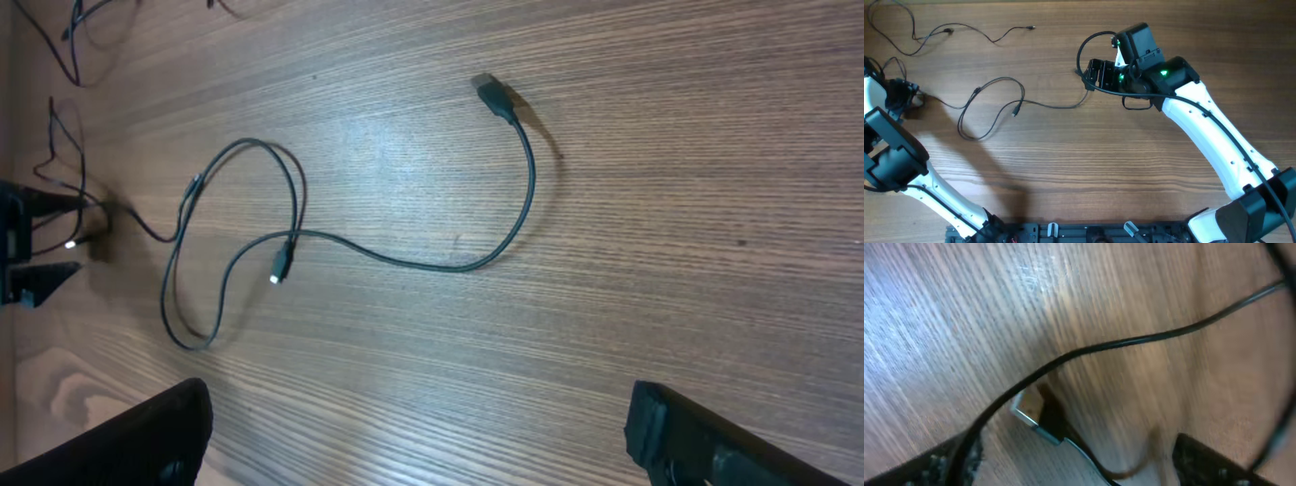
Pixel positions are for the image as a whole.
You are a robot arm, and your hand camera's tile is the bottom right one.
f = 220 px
straight-line distance the spot at <1023, 372> to the small metal-tipped plug seen at <1031, 414> (millimetres): 21
the small metal-tipped plug seen at <1031, 414> range from camera (millimetres): 94
the spot at <1153, 464> distance from viewpoint (millimetres): 124
the spot at <1186, 358> depth (from camera) (millimetres): 113
the spot at <1023, 372> depth value (millimetres): 105
sensor-to-spot at <1275, 472> distance (millimetres): 136
distance from the spot at <1186, 358> to the spot at <1275, 472> (millimetres): 100
